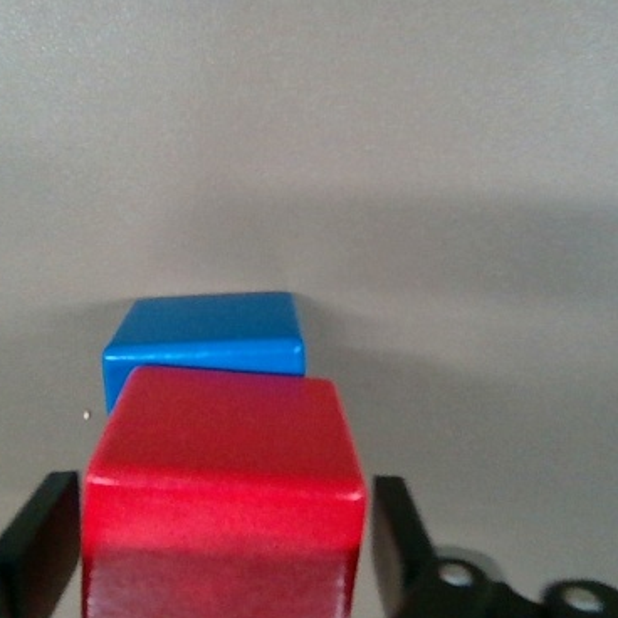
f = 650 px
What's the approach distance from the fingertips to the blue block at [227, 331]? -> About 12 mm along the axis.
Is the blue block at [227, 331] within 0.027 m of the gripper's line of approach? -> no
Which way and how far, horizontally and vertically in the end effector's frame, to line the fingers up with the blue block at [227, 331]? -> It's 1 mm to the left and 42 mm up.
